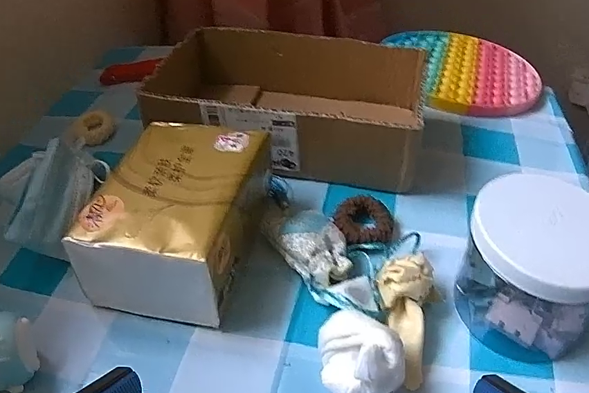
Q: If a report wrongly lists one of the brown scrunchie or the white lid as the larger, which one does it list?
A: the brown scrunchie
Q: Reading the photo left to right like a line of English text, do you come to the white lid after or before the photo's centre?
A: after
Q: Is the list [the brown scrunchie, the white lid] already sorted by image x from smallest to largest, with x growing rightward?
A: yes
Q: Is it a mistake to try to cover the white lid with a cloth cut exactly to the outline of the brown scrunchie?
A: yes
